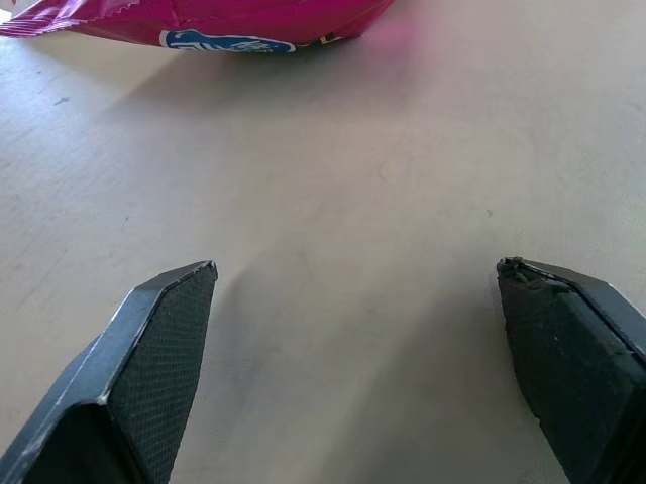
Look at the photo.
Is point column 494, row 174 nearer the camera than point column 299, row 94, or is it the reverse?
Point column 494, row 174.

Would point column 448, row 114 be more than 6 cm from the camera in this shot?
Yes.

Do you think point column 44, row 209 or point column 104, row 69 is closer to the camera?
Point column 44, row 209.

So how far away from us is point column 358, row 299 in this picture, in cm? Roughly is fine.
~11 cm.

Estimate depth: point column 451, row 150. Measure in cm. Roughly is fine.
~13 cm.

How far is point column 104, row 69 from point column 494, row 174, in cm? Roughly is fine.
~21 cm.

What is the Euclidean distance between point column 451, row 150 and point column 299, row 94, in cm? Roughly is fine.
~7 cm.

Between point column 448, row 114 and point column 44, row 209, what's the distance, in cm? Roughly is fine.
~15 cm.

